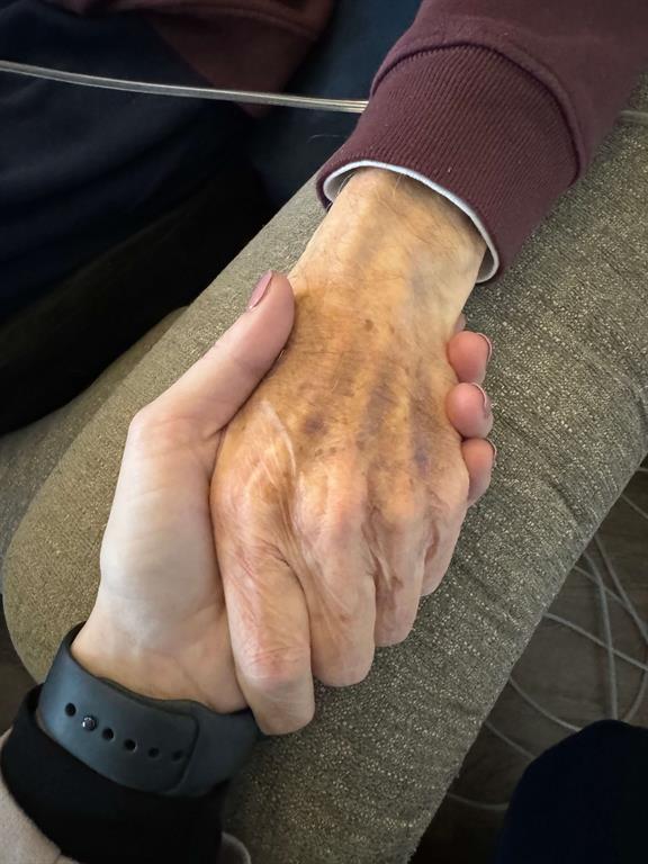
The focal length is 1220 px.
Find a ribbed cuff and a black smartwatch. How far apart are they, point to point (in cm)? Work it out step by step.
Ribbed cuff: pixel (469, 137), depth ~ 41.2 cm
Black smartwatch: pixel (142, 732), depth ~ 39.5 cm
Gap across the image ~ 22.4 cm
Depth gap = 41.2 - 39.5 = 1.7 cm
Straight-line distance = sqrt(gap across the image**2 + depth gap**2) = sqrt(22.4**2 + 1.7**2) = 22.5 cm
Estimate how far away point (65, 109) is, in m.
0.547
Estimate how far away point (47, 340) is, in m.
0.536
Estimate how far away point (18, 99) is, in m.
0.545
